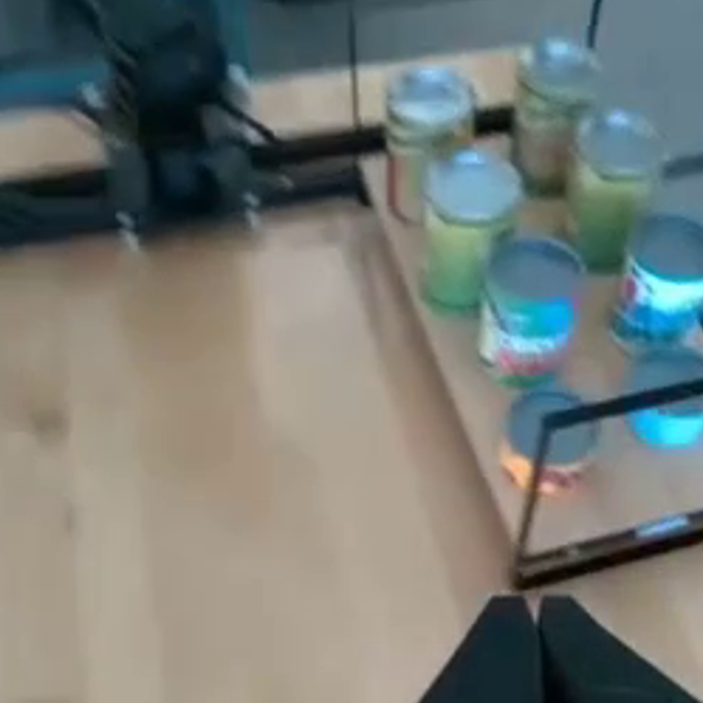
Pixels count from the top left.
<question>Does the near-edge can located at (472, 182) measure more than 74 mm in width?
1: Yes
2: No</question>
<answer>2: No</answer>
<question>Is it left or right that the near-edge can located at (472, 182) needs to move in order to be horizontally centred in the image?
1: left
2: right</question>
<answer>1: left</answer>
<question>Hey, the place where the near-edge can located at (472, 182) is: how would the silvery-topped can located at (427, 91) have to move to get there, in the camera's left/right, up/down and forward/back?
1: 31 mm left, 85 mm down, 53 mm back
2: 31 mm right, 85 mm up, 53 mm back
3: 31 mm right, 85 mm down, 53 mm back
4: 31 mm left, 85 mm up, 53 mm back</question>
<answer>3: 31 mm right, 85 mm down, 53 mm back</answer>
